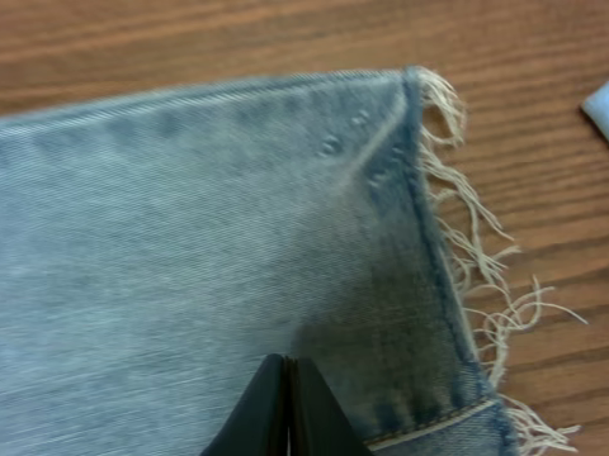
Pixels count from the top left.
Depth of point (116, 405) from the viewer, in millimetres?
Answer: 130
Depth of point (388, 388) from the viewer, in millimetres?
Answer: 126
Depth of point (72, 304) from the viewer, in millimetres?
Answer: 134
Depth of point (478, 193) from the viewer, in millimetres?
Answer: 129
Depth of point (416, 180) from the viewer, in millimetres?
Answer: 131
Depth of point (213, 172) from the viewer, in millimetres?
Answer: 135
